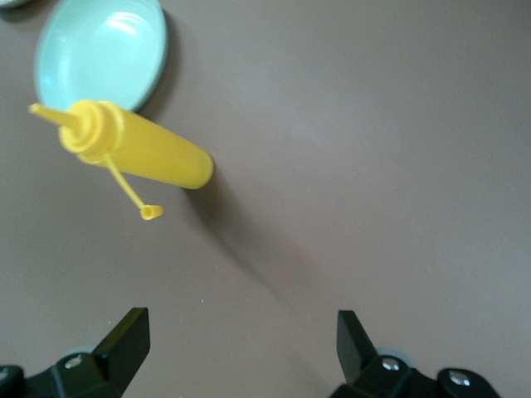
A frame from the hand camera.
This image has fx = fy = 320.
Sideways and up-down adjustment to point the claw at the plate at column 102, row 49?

8.0 in to the left, 8.9 in up

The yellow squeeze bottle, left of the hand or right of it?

Left

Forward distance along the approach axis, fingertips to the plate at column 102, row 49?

Around 11.1 in

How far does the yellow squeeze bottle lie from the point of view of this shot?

Around 8.6 in

